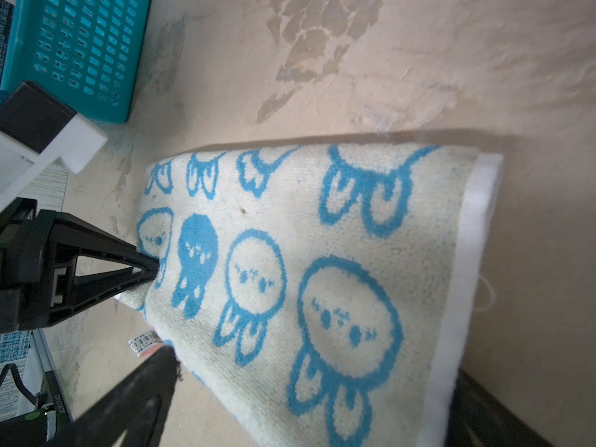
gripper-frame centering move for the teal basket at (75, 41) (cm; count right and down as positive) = [-23.3, -12.6]
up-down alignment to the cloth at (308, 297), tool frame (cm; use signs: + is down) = -0.3
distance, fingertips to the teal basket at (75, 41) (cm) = 37.1
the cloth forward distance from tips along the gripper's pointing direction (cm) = 3.0
